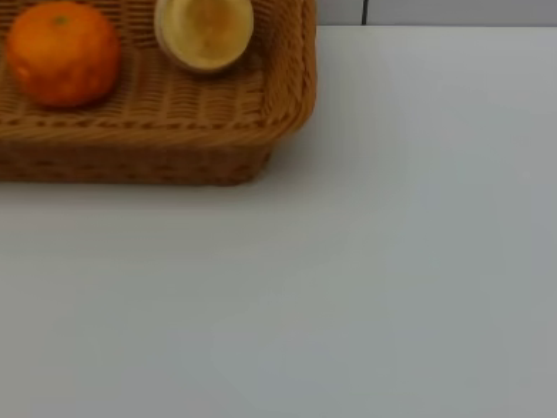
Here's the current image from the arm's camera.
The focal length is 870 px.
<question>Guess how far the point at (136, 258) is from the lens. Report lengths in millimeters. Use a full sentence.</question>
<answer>From where the picture was taken, the point at (136, 258) is about 543 millimeters away.</answer>
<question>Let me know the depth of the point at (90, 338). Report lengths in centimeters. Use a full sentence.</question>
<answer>Along the camera's viewing axis, the point at (90, 338) is 49.3 centimeters out.</answer>
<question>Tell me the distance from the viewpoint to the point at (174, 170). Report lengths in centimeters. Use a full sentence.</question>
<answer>The distance between the lens and the point at (174, 170) is 58.2 centimeters.</answer>
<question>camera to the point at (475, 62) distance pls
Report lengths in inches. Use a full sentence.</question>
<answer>From where the picture was taken, the point at (475, 62) is about 28.1 inches away.</answer>
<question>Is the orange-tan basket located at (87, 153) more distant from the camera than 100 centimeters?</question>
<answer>nope</answer>
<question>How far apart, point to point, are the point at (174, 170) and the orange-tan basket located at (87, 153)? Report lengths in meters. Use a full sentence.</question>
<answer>In the real scene, the point at (174, 170) and the orange-tan basket located at (87, 153) are separated by 0.058 meters, point to point.</answer>
